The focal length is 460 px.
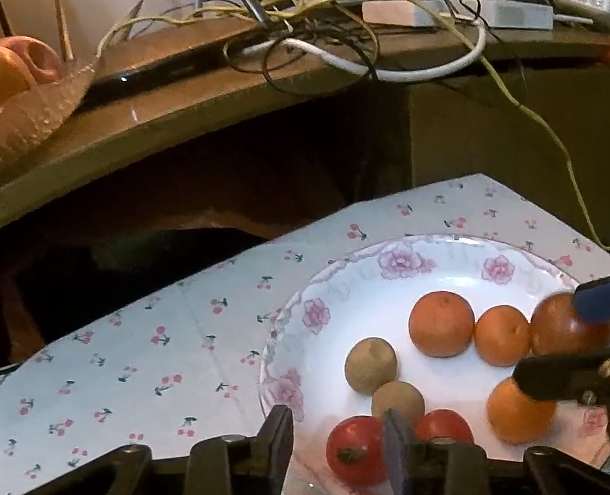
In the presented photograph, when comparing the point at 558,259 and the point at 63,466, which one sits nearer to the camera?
the point at 63,466

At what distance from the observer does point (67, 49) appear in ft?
1.453

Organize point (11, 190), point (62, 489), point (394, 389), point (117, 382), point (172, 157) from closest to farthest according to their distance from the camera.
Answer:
point (62, 489)
point (394, 389)
point (11, 190)
point (117, 382)
point (172, 157)

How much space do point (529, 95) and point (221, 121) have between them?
0.916 ft

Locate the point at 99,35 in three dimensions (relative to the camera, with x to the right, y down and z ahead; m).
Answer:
(-0.289, -0.306, 0.545)

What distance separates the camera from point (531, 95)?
14.58 inches

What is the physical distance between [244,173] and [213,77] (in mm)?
94

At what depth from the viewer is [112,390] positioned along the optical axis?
0.837 ft

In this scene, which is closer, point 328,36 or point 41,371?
point 41,371

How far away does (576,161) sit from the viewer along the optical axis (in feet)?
1.381

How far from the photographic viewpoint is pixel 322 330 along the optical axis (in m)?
0.244

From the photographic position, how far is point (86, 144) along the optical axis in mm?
247

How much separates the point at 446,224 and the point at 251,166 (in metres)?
0.177

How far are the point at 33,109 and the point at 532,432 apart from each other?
30.2cm

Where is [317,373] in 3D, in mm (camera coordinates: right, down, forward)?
(6, 64, 225)

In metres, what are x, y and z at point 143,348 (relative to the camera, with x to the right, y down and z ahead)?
(-0.107, 0.063, 0.280)

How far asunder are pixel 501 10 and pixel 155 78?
0.384 meters

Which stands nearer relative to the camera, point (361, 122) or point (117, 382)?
point (117, 382)

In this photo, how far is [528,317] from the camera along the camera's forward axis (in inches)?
9.09

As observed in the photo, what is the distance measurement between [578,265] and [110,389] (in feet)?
1.051

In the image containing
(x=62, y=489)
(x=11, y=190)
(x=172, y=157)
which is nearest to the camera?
(x=62, y=489)

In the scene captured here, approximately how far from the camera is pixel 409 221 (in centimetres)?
33.3

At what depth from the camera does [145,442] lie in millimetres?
221
